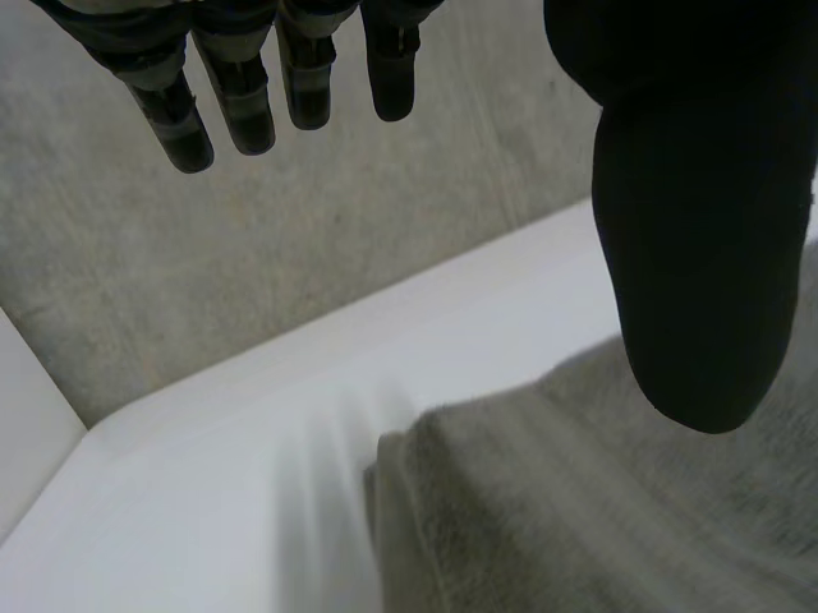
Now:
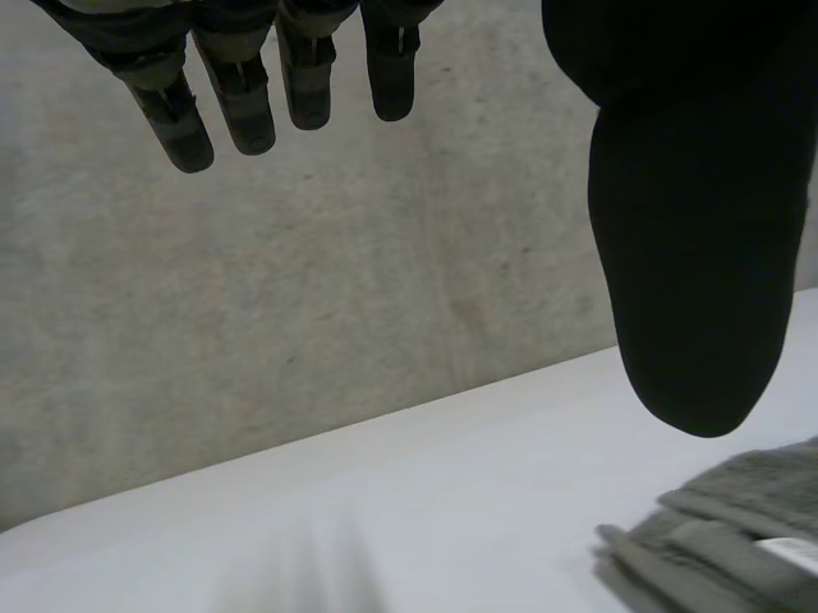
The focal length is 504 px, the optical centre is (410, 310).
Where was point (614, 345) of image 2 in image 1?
hidden
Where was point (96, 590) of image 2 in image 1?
[216, 456]
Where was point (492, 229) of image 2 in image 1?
[535, 40]
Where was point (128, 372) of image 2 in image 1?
[174, 255]
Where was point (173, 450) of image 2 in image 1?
[237, 326]
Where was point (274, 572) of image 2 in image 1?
[388, 419]
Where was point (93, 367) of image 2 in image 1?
[139, 255]
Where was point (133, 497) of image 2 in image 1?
[212, 374]
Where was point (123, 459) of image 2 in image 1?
[192, 341]
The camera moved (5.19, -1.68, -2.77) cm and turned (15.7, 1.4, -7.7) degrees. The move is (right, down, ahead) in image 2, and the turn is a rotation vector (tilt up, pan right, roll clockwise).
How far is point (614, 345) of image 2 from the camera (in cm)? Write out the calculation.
Match in image 1: hidden, so can't triangulate
Depth by eye ≈ 74.3 cm
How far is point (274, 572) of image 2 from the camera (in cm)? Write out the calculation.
Match in image 1: (388, 419)
Lens distortion: small
Without the rotation = (388, 419) rotated by (-15.7, -1.4, 7.7) degrees = (347, 571)
Parallax in x = 347 - 274 = 73 px
Pixels from centre = 347 - 410 = -63 px
Depth = (focal length * move right - pixels from centre * move ahead) / parallax = (504 * 5.19 - (-63) * (-2.77)) / 73 = (2615.76 - 174.51) / 73 = 2441.25 / 73 = 33.4 cm
